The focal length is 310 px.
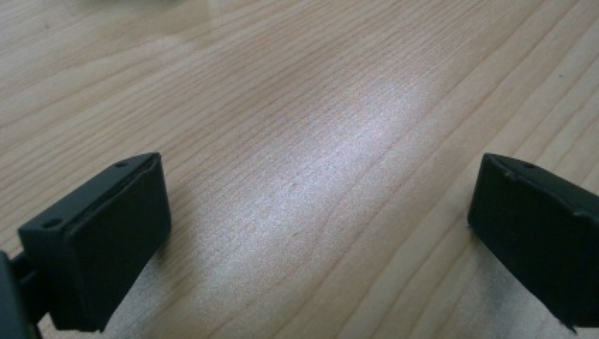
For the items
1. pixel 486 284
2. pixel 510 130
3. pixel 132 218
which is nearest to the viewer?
pixel 132 218

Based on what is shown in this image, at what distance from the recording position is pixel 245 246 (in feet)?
0.30

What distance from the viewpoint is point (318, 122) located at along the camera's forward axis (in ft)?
0.36

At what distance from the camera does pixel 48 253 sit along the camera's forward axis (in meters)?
0.05

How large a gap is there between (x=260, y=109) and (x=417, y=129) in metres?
0.06

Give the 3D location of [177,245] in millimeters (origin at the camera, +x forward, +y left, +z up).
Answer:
(93, 37, -23)

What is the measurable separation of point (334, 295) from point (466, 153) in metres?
0.07

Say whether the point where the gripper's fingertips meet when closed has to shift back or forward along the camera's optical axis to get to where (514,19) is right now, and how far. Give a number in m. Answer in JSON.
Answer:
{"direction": "forward", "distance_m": 0.023}

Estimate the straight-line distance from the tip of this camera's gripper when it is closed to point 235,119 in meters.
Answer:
0.03

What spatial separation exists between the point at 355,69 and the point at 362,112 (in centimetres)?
2.0

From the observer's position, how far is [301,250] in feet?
0.30

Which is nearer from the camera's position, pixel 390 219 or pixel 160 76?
pixel 390 219

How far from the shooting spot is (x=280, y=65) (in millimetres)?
120

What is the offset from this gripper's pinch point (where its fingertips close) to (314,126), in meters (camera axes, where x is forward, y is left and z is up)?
(0.002, -0.001, 0.011)

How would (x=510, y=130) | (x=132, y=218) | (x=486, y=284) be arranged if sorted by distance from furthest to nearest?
(x=510, y=130) > (x=486, y=284) > (x=132, y=218)

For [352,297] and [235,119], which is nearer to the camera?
[352,297]

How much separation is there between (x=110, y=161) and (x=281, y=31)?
3.22 inches

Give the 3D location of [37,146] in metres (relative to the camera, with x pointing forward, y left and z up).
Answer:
(0.105, 0.090, 0.008)

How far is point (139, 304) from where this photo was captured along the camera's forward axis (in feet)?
0.28

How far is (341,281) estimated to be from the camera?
8.9 centimetres

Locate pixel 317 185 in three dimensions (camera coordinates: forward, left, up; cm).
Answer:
(10.1, -0.6, -0.5)

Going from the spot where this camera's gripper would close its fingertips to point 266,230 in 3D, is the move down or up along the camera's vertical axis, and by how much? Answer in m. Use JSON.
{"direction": "down", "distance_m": 0.024}

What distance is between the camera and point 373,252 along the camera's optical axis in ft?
0.30

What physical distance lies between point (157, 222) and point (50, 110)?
72 millimetres

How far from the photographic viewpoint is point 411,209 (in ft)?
0.32
